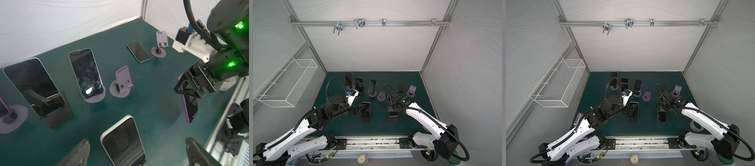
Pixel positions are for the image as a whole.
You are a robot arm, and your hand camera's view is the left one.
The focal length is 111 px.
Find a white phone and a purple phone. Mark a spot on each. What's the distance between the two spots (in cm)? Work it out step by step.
White phone: at (123, 146), depth ≈ 22.6 cm
Purple phone: at (190, 107), depth ≈ 32.4 cm
Difference across the image ≈ 19.2 cm
Depth difference = 32.4 - 22.6 = 9.8 cm
Straight-line distance = √(difference across the image² + depth difference²) = √(19.2² + 9.8²) = 21.6 cm
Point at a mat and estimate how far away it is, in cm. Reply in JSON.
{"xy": [152, 98], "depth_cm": 44.6}
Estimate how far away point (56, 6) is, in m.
0.46
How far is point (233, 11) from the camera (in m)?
0.14
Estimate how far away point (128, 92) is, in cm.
44.8
